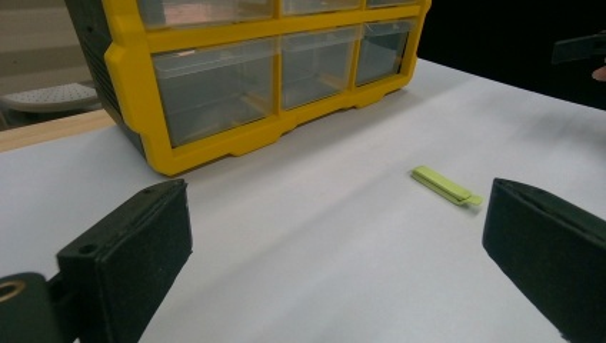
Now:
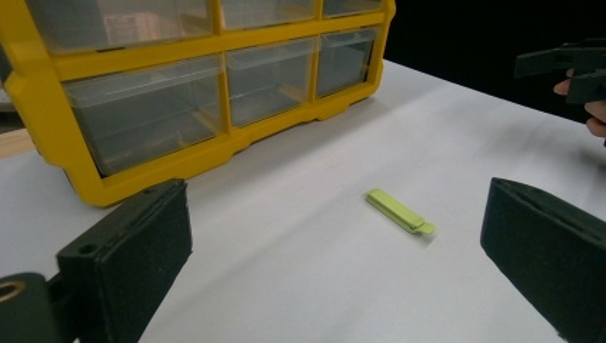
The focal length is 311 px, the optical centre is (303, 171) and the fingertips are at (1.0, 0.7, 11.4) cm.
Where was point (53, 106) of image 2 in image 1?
[143, 75]
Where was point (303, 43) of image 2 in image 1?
[348, 31]
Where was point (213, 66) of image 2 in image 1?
[271, 47]
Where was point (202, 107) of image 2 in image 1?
[250, 92]
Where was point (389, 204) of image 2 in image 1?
[436, 179]
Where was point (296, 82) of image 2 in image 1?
[335, 71]
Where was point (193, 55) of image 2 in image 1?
[255, 36]
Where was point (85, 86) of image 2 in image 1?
[168, 59]
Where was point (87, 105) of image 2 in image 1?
[169, 76]
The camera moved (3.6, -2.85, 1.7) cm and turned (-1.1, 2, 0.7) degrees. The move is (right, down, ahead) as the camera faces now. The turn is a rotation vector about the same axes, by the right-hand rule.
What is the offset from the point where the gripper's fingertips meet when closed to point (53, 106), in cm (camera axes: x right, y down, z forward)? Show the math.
Match in image 1: (143, 75)
Lens distortion: small
Corrected for the turn = (143, 75) rotated by (1.1, -2, -0.7) degrees = (127, 69)
Shift in x = 127 - 53 = 74 px
Pixels from centre = 127 - 303 = -176 px
Depth = (focal length * move right - pixels from centre * move ahead) / shift = (311 * 3.6 - (-176) * 1.7) / 74 = (1119.6 - (-299.2)) / 74 = 1418.8 / 74 = 19.2 cm
Right of the camera ≈ -15.6 cm
Down from the camera ≈ -4.1 cm
Offset = (right, down, depth) - fingertips = (-15.6, -4.1, 19.2) - (1.0, 0.7, 11.4) = (-16.6, -4.8, 7.8) cm
Between the fingers? no
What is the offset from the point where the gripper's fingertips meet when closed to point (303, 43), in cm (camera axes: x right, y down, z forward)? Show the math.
Match in image 1: (348, 31)
Lens distortion: small
Corrected for the turn = (348, 31) rotated by (1.1, -2, -0.7) degrees = (336, 24)
Shift in x = 336 - 303 = 33 px
Pixels from centre = 336 - 303 = 33 px
Depth = (focal length * move right - pixels from centre * move ahead) / shift = (311 * 3.6 - 33 * 1.7) / 33 = (1119.6 - 56.1) / 33 = 1063.5 / 33 = 32.2 cm
Right of the camera = (x - centre x) * depth / focal length = (303 - 303) * 32.2 / 311 = 0.0 cm
Down from the camera = (y - centre y) * depth / focal length = (43 - 171) * 32.2 / 311 = -13.3 cm
Offset = (right, down, depth) - fingertips = (0.0, -13.3, 32.2) - (1.0, 0.7, 11.4) = (-1.0, -14.0, 20.8) cm
Between the fingers? no
